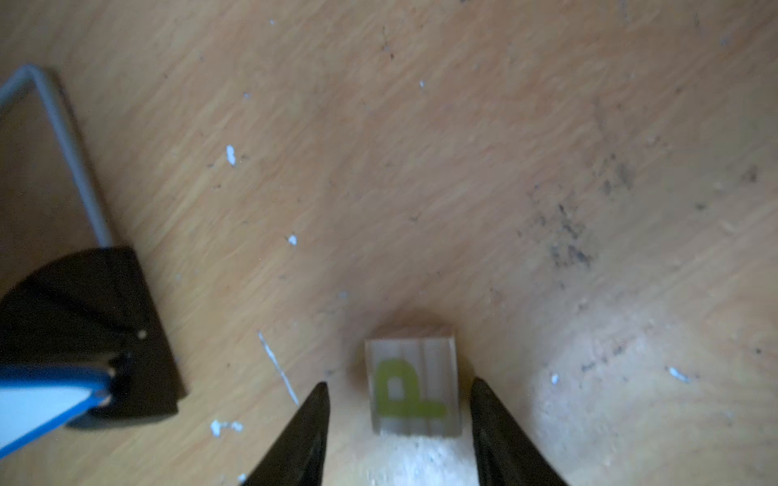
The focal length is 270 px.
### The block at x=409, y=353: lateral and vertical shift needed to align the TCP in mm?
Adjust 6 mm right and 16 mm up.

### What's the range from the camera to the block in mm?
Close to 91 mm.

